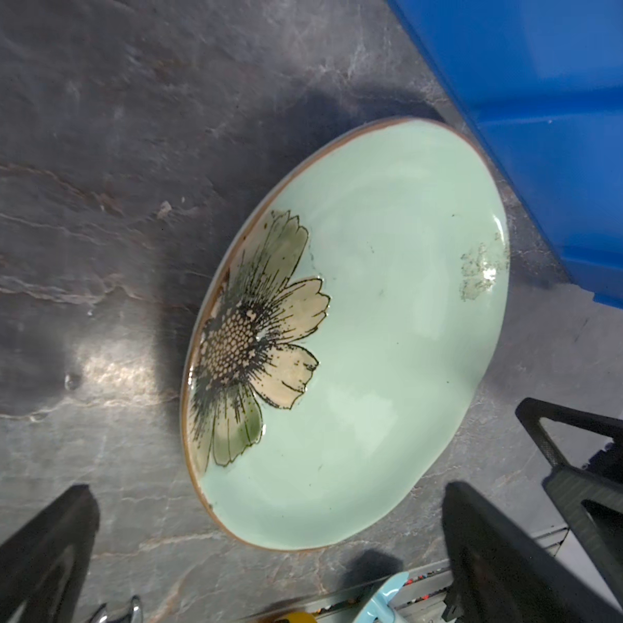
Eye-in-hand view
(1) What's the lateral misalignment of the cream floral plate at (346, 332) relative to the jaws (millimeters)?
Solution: 44 mm right
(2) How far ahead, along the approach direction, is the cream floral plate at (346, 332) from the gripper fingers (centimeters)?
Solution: Approx. 8.7 cm
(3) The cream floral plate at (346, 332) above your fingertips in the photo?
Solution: Yes
